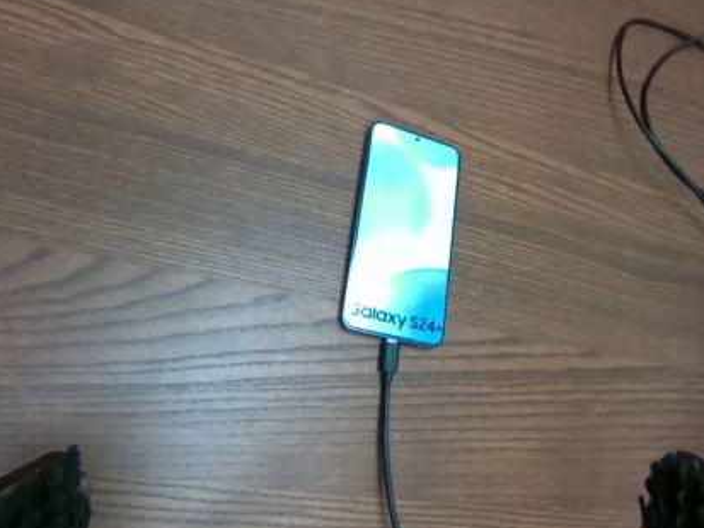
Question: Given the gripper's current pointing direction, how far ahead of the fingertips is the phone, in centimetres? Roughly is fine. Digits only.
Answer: 30

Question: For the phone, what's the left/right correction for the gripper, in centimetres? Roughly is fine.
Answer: 4 to the right

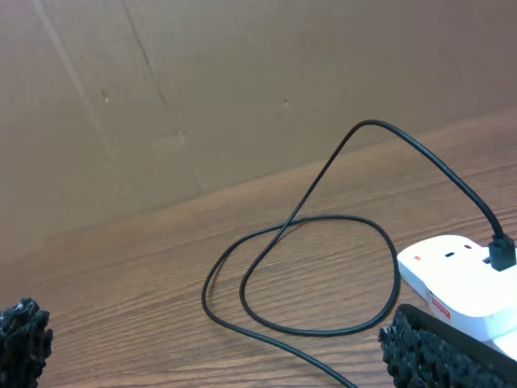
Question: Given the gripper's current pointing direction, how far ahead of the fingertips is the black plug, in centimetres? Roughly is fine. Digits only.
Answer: 12

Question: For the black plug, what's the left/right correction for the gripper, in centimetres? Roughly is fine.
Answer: 18 to the right

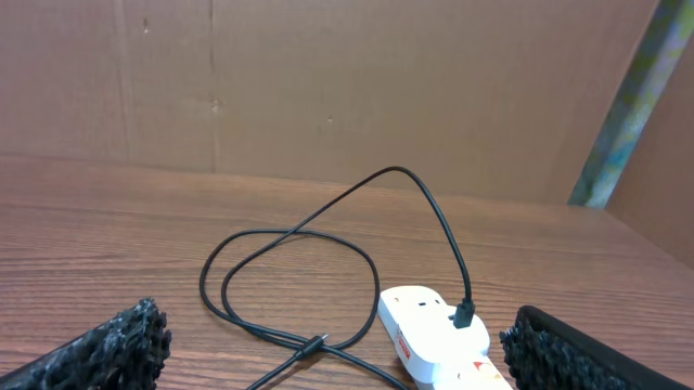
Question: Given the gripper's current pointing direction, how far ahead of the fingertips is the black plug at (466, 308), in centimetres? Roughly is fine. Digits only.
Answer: 14

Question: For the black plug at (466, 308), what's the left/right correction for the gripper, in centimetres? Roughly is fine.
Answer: 9 to the right

